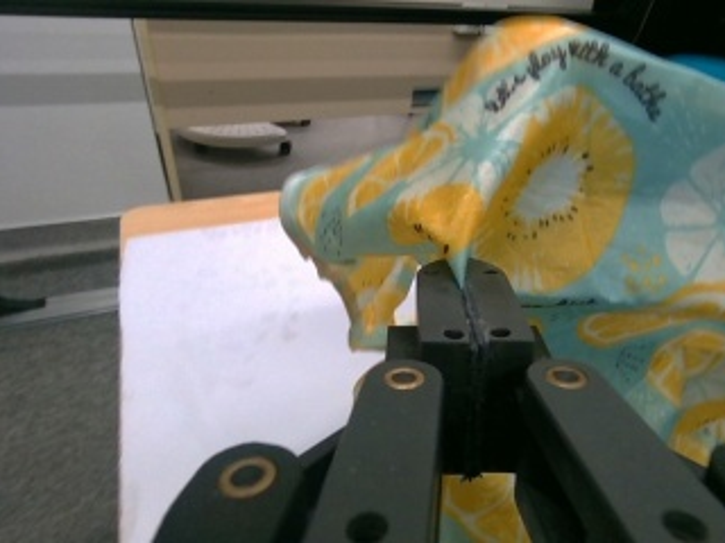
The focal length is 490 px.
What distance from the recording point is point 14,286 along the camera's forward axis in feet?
4.495

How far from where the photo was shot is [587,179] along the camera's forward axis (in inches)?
5.26

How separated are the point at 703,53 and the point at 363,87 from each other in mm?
1037

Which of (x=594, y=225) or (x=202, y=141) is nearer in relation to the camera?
(x=594, y=225)

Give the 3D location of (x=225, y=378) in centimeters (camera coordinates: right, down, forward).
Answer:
(-9.8, 7.8, 36.4)

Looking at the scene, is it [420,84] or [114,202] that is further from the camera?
[420,84]

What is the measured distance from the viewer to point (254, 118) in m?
1.523

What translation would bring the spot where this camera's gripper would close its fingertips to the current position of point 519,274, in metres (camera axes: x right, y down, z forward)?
(0.026, -0.007, 0.026)

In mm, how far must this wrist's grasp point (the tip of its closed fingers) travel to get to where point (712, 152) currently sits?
91

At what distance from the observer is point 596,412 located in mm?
61

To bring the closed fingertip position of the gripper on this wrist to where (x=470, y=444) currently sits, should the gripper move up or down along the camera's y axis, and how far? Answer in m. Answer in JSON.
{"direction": "down", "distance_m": 0.023}

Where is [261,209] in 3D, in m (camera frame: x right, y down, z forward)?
(-0.116, -0.073, 0.588)

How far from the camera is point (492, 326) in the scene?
0.266ft

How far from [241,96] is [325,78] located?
0.257 m

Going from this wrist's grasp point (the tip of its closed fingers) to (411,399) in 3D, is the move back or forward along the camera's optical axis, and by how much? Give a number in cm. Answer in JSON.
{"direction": "back", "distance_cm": 4.7}

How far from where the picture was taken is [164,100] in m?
1.412

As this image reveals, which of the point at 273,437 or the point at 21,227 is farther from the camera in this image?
the point at 21,227

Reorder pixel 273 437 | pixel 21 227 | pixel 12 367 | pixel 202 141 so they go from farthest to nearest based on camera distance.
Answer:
pixel 202 141
pixel 21 227
pixel 12 367
pixel 273 437

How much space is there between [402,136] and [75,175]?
138.8cm

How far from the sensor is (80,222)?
1.498m

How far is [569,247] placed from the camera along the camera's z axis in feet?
0.457

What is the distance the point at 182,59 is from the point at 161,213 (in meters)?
0.986

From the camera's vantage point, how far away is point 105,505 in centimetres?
91.0

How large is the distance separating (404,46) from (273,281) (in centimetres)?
131.8

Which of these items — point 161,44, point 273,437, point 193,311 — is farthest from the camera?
point 161,44

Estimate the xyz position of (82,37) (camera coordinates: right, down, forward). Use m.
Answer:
(-0.668, -0.564, 1.238)

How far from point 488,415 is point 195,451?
0.282 meters
